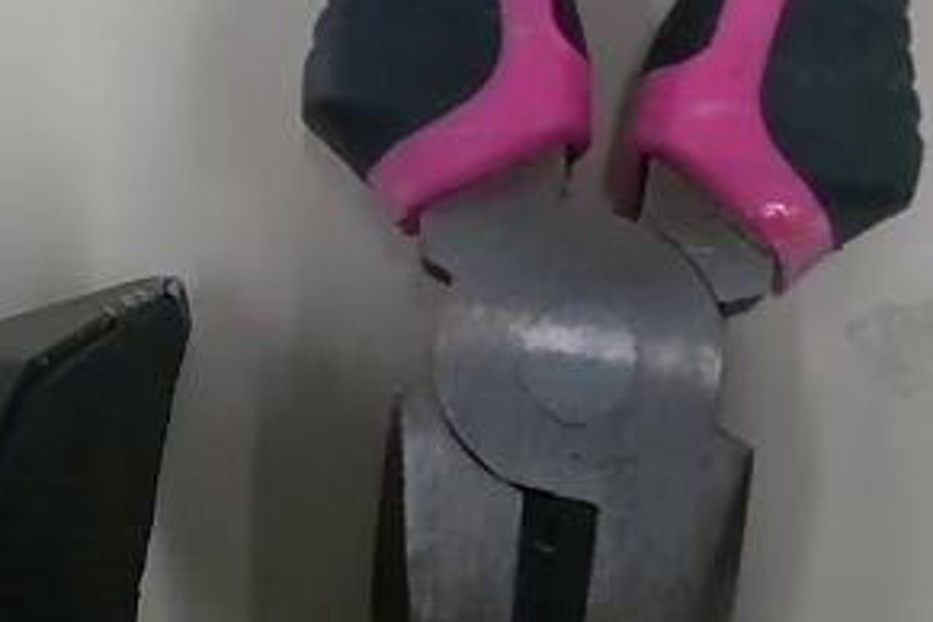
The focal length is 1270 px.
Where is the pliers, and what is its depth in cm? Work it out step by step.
Pixel: (565, 482)
Edges: (332, 148), (896, 214)
Size in pixels = √((896 − 332)² + (214 − 148)²) = 568 px
Actual size ≈ 4.3 cm
Depth = focal length × actual size / size in pixels = 1270 × 4.3 / 568 = 9.6 cm
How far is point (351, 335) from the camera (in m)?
0.107
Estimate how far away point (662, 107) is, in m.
0.095
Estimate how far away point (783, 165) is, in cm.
9.2
